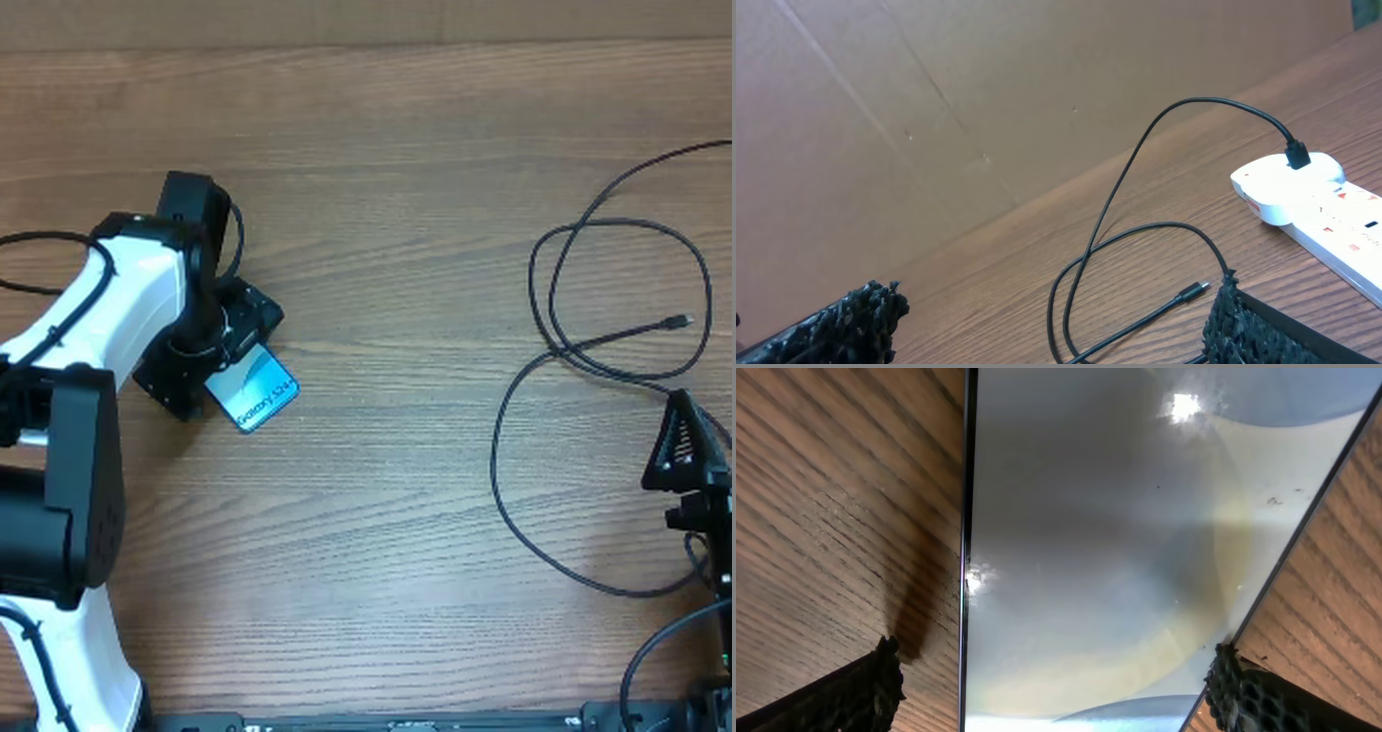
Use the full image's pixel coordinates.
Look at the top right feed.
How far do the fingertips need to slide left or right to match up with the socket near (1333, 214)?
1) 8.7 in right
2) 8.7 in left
1
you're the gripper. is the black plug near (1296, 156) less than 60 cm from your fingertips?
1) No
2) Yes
2
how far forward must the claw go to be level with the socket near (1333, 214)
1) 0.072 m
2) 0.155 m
2
